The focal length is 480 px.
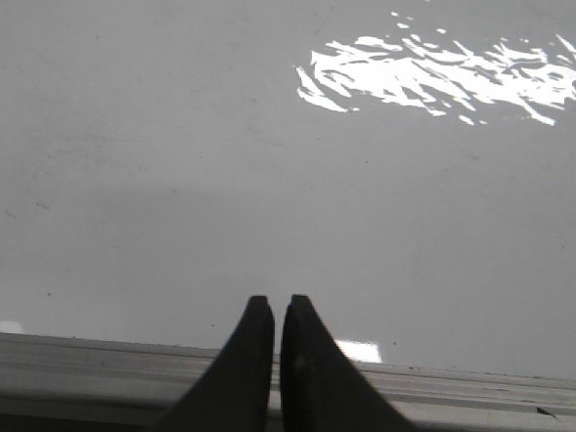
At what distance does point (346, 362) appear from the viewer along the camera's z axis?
3.37 inches

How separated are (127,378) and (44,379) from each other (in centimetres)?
2.6

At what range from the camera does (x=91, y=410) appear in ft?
0.522

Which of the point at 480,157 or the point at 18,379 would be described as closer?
the point at 18,379

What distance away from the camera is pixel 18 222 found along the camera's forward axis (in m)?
0.177

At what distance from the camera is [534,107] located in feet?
0.643

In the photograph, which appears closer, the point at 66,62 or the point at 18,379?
the point at 18,379

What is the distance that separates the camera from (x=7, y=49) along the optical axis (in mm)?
184

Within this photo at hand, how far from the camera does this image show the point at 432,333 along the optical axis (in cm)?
17.9

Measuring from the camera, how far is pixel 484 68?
0.648ft

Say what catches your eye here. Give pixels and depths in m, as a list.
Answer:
- ledge [86,364]: 0.167 m

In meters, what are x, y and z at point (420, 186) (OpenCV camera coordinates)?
(0.051, -0.012, 0.187)

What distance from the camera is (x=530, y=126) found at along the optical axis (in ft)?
0.636

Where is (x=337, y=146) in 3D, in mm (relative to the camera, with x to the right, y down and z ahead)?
(20, -27, 188)

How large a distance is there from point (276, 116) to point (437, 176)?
67 mm

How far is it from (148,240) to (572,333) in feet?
0.522

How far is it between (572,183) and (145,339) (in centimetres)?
17.2
